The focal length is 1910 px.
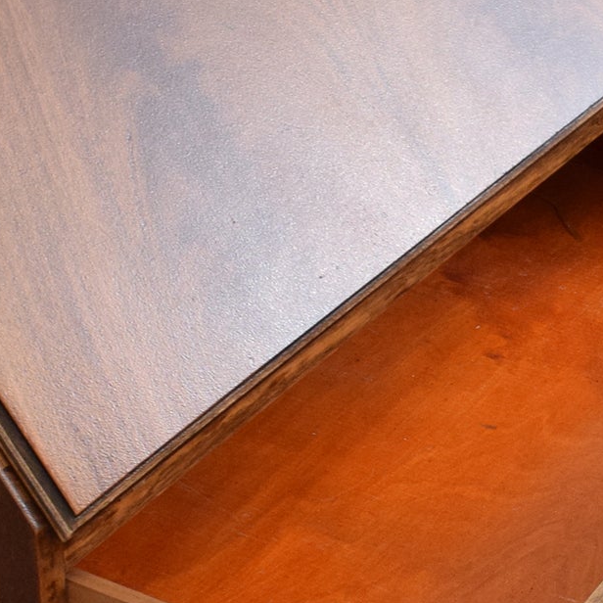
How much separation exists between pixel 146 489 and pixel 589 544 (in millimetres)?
259

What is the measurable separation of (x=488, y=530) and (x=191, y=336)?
0.72ft

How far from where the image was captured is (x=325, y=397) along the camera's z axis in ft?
3.69

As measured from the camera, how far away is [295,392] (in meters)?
1.13

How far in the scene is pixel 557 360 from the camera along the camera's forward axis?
1.17 meters

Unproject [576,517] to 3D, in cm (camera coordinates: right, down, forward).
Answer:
(15, 12, 102)

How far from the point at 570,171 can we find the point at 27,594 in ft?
2.12

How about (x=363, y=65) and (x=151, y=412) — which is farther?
(x=363, y=65)

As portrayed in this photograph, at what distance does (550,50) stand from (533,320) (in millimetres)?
178

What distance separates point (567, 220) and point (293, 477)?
36cm

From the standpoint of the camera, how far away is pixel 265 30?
3.22 ft

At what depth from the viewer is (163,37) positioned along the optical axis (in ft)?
3.06

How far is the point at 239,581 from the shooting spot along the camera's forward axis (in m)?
0.96

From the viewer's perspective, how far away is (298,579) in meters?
0.96

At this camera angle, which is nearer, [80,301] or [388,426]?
[80,301]

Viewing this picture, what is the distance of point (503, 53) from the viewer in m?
1.10

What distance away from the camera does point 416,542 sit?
3.27 feet

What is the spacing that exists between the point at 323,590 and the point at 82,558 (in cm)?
12

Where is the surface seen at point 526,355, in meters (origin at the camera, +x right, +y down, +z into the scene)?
(0.14, 0.03, 1.17)

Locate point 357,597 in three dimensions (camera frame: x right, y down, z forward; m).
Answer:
(0.03, 0.15, 0.95)

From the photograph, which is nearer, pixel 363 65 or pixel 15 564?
pixel 15 564
